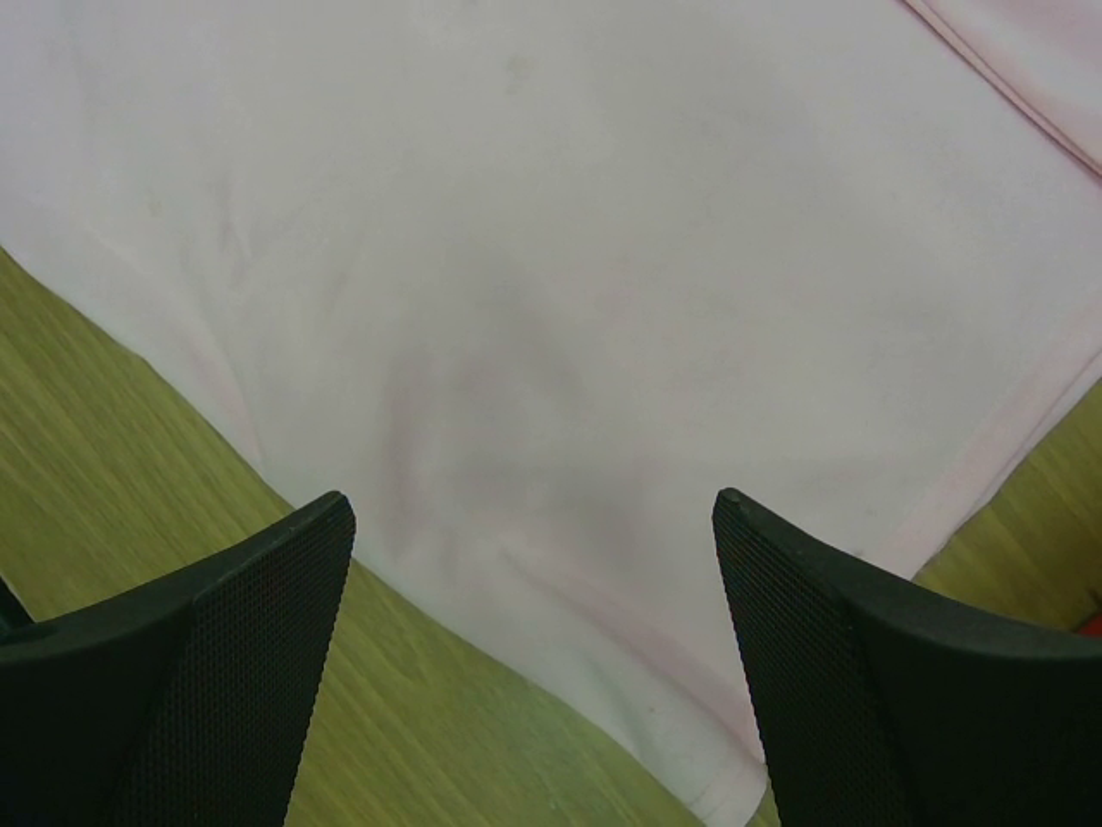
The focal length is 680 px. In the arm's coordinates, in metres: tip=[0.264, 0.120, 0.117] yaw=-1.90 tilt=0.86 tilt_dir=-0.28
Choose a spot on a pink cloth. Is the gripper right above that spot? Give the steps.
Pink cloth: at (1035, 47)
Going straight down, the gripper lands at: (553, 466)
Error right in the picture: about 0.173 m
Error up in the picture: about 0.149 m
Picture right, in the arm's axes = (cos(yaw), sin(yaw)) = (cos(-1.90), sin(-1.90)) = (-0.323, -0.946)
Picture up, in the arm's axes = (-sin(yaw), cos(yaw)) = (0.946, -0.323)
Move = error right * picture right + error up * picture up = 0.173 * (-0.323, -0.946) + 0.149 * (0.946, -0.323) = (0.085, -0.212) m
Target = tip + move = (0.264, 0.120) + (0.085, -0.212) = (0.349, -0.092) m
Distance to move = sqrt(0.085^2 + (-0.212)^2) = 0.228 m
Lined up (within 0.02 m)? 0.228 >= 0.02, so no
